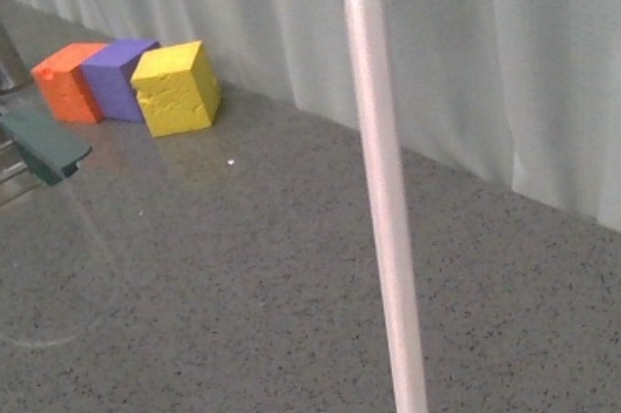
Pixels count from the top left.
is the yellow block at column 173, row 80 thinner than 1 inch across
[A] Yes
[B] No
B
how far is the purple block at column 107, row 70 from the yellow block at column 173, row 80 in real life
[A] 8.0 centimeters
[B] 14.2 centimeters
A
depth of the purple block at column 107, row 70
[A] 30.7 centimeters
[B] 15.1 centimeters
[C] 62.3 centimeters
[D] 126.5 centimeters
C
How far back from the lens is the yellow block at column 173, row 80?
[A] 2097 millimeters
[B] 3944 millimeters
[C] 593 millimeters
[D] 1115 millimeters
C
